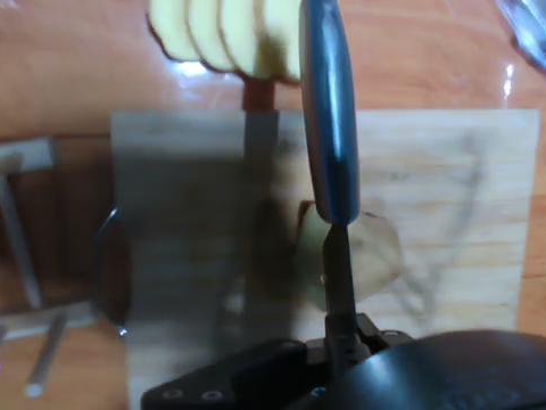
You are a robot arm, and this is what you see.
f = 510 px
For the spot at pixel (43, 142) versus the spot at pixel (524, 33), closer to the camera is the spot at pixel (43, 142).
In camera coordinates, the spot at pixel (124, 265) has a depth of 394 millimeters.
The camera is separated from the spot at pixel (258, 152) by 381 millimeters.
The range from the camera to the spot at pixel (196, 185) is 377 millimeters.
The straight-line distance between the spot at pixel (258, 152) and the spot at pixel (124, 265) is 136 millimeters.
